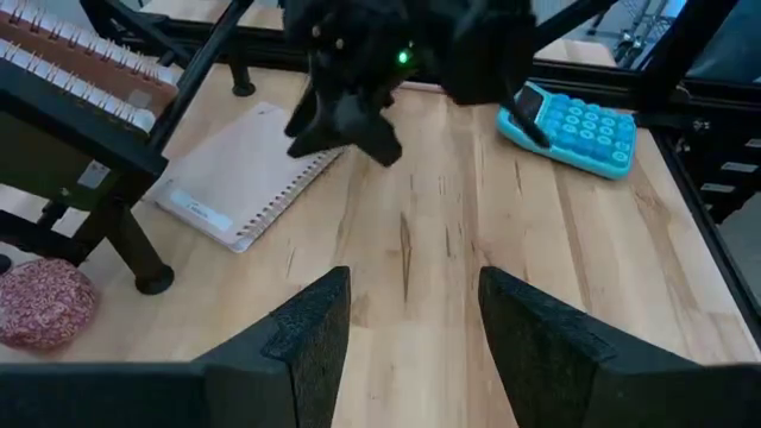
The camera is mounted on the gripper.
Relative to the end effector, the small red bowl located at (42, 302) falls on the left.
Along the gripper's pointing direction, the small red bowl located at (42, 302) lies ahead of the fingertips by 12.9 centimetres.
